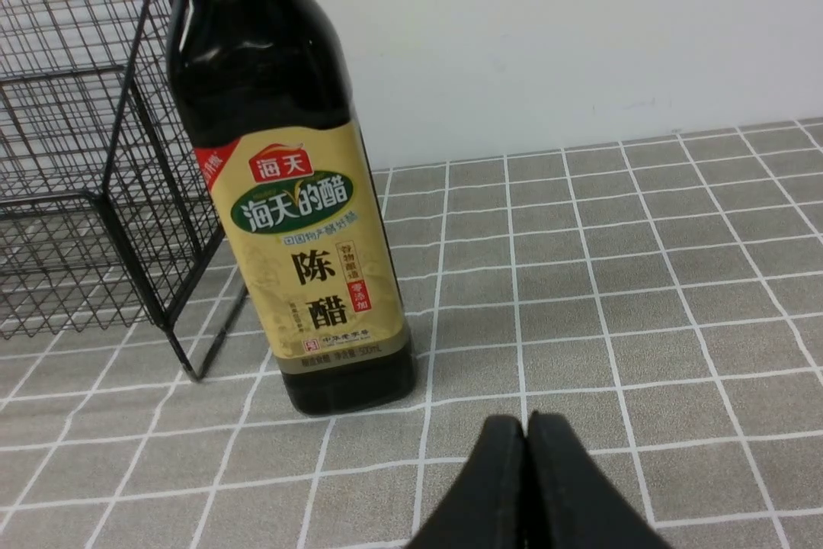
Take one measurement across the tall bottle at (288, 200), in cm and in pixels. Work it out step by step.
Physical span: about 6.7 cm
Edges: (220, 219), (373, 177)
Apparent span = sqrt((373 - 220)^2 + (219 - 177)^2) = 159 px
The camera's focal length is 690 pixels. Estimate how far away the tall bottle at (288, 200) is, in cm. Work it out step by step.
Depth = focal length * physical span / apparent span = 690 * 6.7 / 159 = 29.1 cm
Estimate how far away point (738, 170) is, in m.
0.519
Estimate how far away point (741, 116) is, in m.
0.574
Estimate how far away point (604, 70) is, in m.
0.548
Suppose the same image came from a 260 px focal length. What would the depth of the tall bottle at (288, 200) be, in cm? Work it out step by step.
Depth = focal length * physical span / apparent span = 260 * 6.7 / 159 = 11.0 cm
